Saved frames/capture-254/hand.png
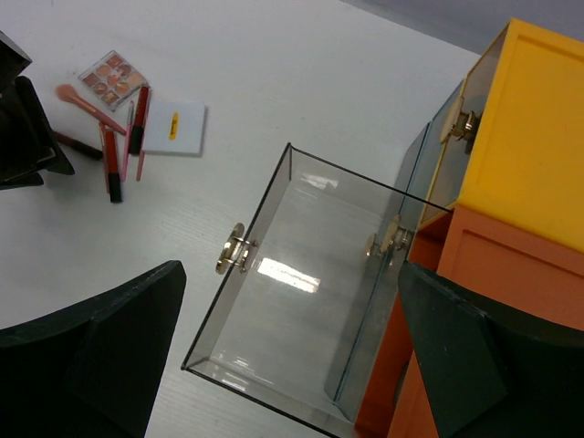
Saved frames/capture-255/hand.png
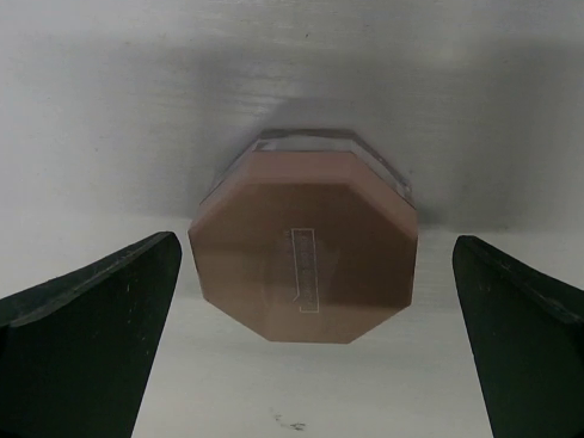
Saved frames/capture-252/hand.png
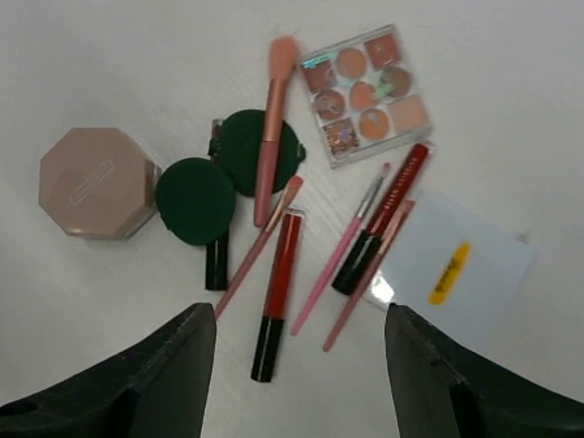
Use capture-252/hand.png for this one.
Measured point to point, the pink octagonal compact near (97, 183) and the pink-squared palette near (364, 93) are 166 mm apart.
